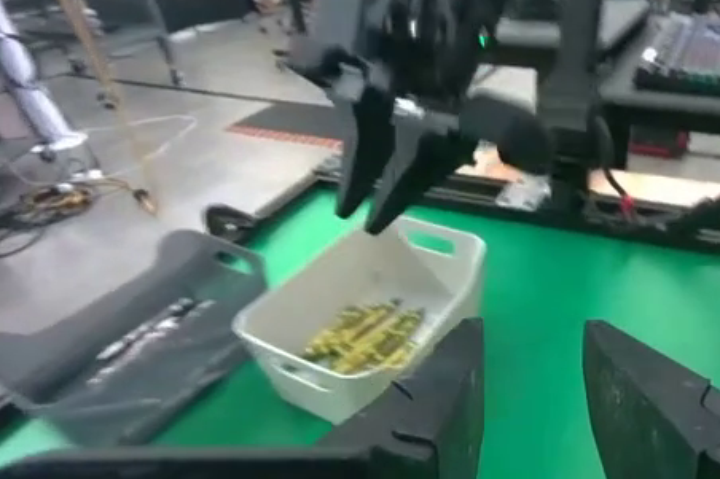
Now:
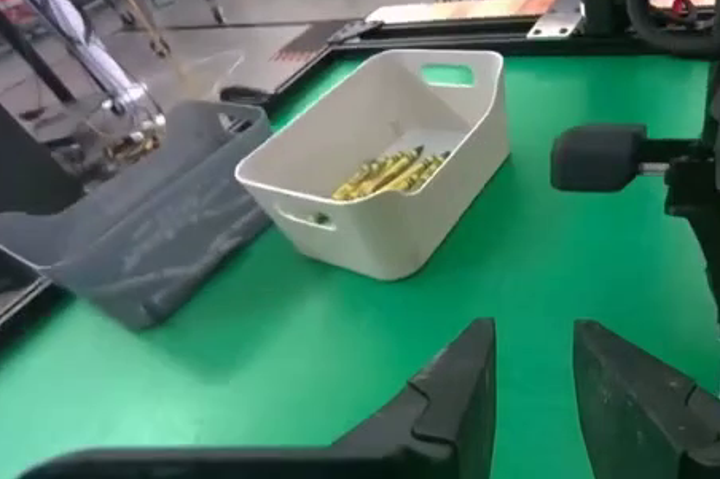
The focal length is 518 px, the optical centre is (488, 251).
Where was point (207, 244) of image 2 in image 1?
[185, 375]
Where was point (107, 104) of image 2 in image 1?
[37, 149]
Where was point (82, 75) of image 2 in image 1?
[15, 116]
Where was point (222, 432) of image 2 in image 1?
out of view
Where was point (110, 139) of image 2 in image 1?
[33, 186]
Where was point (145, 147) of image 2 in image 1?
[73, 200]
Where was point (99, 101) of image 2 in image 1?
[29, 145]
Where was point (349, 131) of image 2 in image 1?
[337, 282]
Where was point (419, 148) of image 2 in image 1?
[397, 302]
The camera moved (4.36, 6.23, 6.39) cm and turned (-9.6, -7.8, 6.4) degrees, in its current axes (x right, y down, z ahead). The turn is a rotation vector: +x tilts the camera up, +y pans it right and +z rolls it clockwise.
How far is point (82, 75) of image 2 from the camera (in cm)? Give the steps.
Match in image 1: (15, 116)
Lens distortion: too large to triangulate
Depth ≈ 320.3 cm
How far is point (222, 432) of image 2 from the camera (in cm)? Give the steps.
Match in image 1: out of view, so can't triangulate
Depth ≈ 30.7 cm
